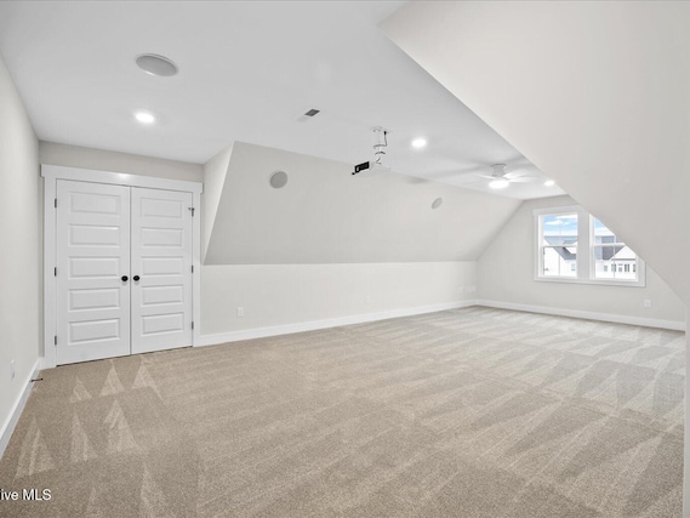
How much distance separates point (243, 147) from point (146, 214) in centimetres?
170

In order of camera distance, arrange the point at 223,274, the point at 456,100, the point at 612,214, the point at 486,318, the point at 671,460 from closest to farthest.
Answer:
the point at 612,214 < the point at 671,460 < the point at 456,100 < the point at 223,274 < the point at 486,318

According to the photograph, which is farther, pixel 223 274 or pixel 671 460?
pixel 223 274

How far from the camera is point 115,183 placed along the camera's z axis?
4.24 meters

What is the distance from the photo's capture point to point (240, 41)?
6.97 ft

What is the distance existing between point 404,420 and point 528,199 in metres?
7.20

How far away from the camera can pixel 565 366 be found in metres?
4.18

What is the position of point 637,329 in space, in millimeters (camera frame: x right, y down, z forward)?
(5236, 1263, 6327)

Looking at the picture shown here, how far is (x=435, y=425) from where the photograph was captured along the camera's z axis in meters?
2.68

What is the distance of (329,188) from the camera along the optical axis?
514 cm

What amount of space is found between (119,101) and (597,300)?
8.69m

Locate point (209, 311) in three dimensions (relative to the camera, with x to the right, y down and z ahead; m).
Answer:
(-2.05, 0.78, 4.99)

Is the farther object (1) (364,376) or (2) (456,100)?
(1) (364,376)

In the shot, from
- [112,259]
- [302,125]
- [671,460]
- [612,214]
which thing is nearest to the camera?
[612,214]

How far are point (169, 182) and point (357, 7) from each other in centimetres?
377

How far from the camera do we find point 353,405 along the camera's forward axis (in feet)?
9.81

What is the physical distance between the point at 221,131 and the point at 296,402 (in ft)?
9.53

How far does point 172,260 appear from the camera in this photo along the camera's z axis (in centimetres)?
470

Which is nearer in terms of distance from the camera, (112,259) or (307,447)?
(307,447)

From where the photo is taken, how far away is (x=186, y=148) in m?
4.20

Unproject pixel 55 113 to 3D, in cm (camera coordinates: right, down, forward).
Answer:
(-278, -139, 311)

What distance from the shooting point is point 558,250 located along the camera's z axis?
26.0 ft

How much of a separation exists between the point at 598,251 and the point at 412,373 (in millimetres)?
5845
